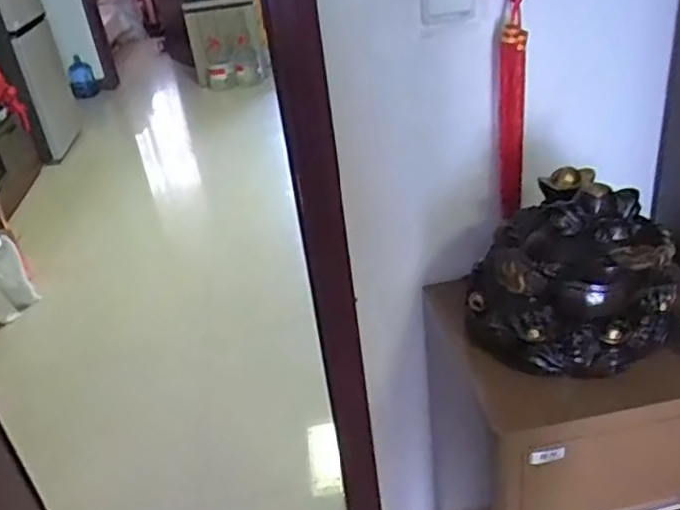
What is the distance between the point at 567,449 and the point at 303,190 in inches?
23.30

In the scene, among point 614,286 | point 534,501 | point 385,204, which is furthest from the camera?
point 385,204

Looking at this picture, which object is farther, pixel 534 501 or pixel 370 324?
pixel 370 324

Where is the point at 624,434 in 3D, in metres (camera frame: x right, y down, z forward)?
(0.407, 0.257, 0.922)

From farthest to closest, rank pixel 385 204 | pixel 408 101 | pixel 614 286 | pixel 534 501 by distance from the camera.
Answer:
pixel 385 204 → pixel 408 101 → pixel 534 501 → pixel 614 286

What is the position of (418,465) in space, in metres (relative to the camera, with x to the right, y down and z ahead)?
(0.183, 0.489, 1.505)

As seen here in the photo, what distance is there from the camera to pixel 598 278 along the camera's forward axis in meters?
0.878

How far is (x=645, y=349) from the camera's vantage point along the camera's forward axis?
0.925 meters

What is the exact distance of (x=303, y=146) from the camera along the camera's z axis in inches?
42.34

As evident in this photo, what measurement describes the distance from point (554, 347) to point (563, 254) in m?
0.150

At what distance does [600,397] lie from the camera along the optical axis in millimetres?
988

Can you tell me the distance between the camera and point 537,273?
2.966 feet

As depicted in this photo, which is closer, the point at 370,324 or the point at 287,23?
the point at 287,23

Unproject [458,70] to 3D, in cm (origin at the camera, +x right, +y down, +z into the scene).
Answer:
(19.0, -29.5, 104.7)

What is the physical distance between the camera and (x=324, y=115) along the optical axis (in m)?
1.016

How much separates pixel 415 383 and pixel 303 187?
52.8 centimetres

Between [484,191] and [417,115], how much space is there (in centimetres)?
17.8

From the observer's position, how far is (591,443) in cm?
91.7

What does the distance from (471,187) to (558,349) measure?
346 millimetres

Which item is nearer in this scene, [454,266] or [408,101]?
[408,101]

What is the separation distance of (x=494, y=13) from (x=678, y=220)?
1.511ft

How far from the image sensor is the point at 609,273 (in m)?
0.862

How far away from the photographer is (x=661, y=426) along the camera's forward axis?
92.1cm
